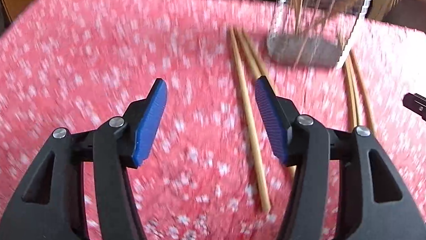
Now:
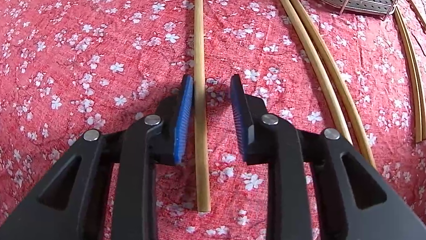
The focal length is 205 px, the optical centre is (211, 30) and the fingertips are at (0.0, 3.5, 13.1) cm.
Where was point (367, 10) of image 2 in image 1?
[318, 63]
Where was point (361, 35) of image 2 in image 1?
[308, 83]
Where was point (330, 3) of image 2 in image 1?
[286, 59]
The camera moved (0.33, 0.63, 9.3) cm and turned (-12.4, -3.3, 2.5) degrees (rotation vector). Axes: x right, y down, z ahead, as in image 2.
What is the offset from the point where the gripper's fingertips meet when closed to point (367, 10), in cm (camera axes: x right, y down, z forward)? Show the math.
In image 1: (318, 63)
Lens distortion: too large to triangulate
Estimated depth ≈ 17.3 cm
Right of the camera ≈ 16.9 cm
Down from the camera ≈ -2.1 cm
Offset = (right, down, depth) - fingertips = (16.9, -2.1, 17.3) - (0.0, 3.5, 13.1) = (16.9, -5.6, 4.2) cm
Between the fingers? no
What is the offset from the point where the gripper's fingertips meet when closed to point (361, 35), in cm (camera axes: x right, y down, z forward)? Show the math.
In image 1: (308, 83)
Lens distortion: too large to triangulate
Estimated depth ≈ 16.0 cm
Right of the camera ≈ 14.6 cm
Down from the camera ≈ 0.5 cm
Offset = (right, down, depth) - fingertips = (14.6, 0.5, 16.0) - (0.0, 3.5, 13.1) = (14.6, -3.0, 2.9) cm
Between the fingers? no
